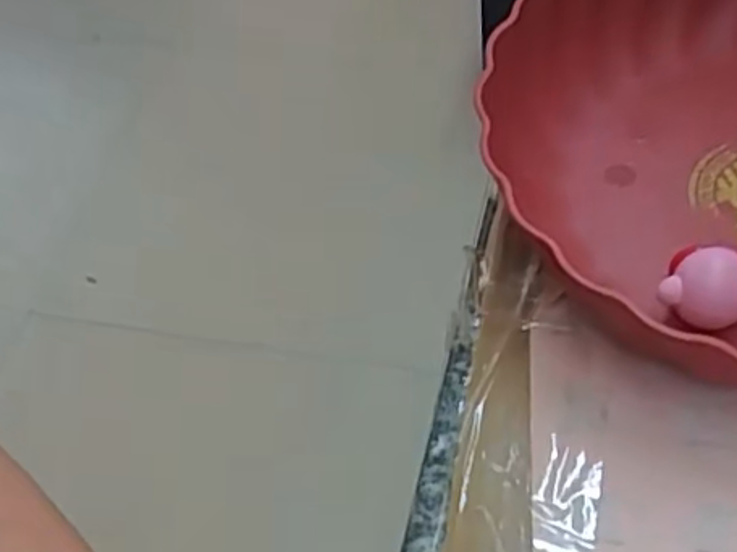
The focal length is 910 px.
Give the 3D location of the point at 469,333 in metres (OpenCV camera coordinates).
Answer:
(0.040, 0.023, 0.354)

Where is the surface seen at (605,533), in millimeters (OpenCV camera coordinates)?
(79, 86, 290)

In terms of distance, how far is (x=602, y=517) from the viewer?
0.293m

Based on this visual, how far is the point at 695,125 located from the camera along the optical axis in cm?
43.0

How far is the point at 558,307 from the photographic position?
0.355m

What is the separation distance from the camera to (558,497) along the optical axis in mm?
301

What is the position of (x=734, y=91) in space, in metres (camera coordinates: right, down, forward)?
(0.172, -0.084, 0.437)

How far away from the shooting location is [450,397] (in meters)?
0.339

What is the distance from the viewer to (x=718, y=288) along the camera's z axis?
0.329 metres

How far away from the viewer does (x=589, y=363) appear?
33.5 cm

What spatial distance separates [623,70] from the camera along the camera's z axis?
42.9cm

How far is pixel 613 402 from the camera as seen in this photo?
324 millimetres
